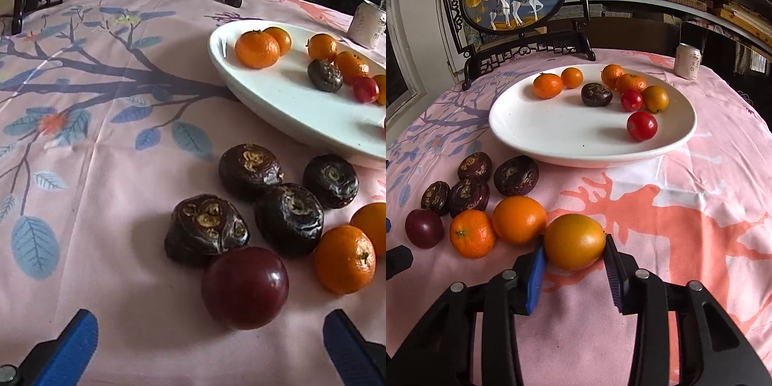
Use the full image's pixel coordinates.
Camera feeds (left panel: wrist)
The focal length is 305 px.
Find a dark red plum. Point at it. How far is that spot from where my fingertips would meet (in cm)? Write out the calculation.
Where the fingertips would meet: pixel (208, 306), depth ~ 13.1 cm
Dark red plum: pixel (245, 286), depth ~ 12.3 cm
Ahead = object depth - fingertip depth = 12.3 - 13.1 = -0.8 cm
Right of the fingertips ~ 1.5 cm
Down from the fingertips ~ -1.0 cm
Distance = sqrt(ahead**2 + right**2 + down**2) = sqrt((-0.8)**2 + 1.5**2 + (-1.0)**2) = 2.0 cm
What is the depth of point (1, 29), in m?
0.314
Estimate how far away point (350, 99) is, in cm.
28.2
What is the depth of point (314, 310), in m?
0.154
